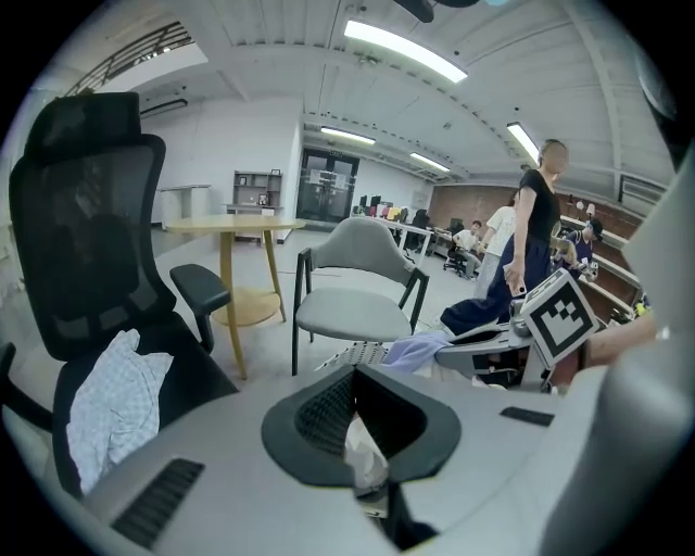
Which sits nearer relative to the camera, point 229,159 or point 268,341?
point 268,341

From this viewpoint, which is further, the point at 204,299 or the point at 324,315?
the point at 324,315

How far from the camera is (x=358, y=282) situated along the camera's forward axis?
1.932 metres

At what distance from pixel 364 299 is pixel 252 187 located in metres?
2.935

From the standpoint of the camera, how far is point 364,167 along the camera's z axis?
14.101 feet

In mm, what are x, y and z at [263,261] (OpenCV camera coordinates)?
(-1173, -280, 2017)

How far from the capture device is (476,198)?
349.4 cm

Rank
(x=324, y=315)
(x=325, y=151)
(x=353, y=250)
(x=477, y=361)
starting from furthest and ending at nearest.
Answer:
(x=325, y=151), (x=353, y=250), (x=324, y=315), (x=477, y=361)

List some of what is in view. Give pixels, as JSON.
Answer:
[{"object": "white cloth", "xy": [365, 457]}]

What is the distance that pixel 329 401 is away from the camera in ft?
0.242

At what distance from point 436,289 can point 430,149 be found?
350.3cm

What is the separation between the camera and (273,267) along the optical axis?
80.9 cm

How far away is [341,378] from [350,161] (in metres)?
5.614

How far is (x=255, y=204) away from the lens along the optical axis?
8.041 feet

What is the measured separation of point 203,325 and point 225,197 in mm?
3069

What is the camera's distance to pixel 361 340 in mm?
509

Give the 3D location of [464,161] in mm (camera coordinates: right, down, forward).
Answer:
(2786, -2995, 3010)

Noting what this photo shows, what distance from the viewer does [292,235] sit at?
12.194 feet
